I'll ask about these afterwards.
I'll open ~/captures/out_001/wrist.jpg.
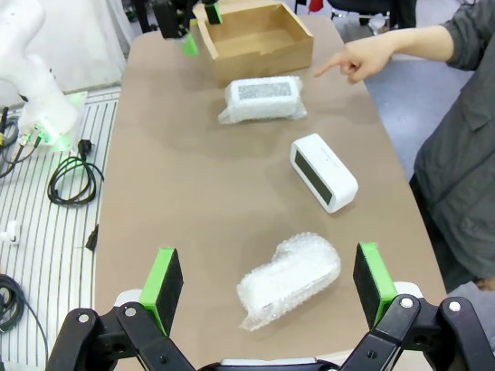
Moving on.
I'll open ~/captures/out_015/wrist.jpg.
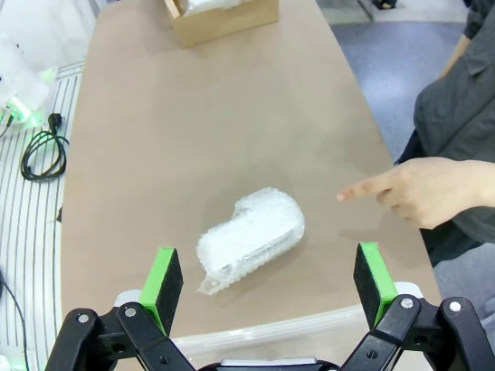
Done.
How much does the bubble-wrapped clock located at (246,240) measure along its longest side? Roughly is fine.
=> 147 mm
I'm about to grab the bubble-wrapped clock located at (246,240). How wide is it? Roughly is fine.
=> 73 mm
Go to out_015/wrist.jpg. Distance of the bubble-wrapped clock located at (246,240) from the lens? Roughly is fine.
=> 408 mm
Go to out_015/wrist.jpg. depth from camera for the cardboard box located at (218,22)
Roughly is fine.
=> 689 mm
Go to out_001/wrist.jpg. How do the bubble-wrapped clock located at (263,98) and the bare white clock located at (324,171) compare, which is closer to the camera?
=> the bare white clock
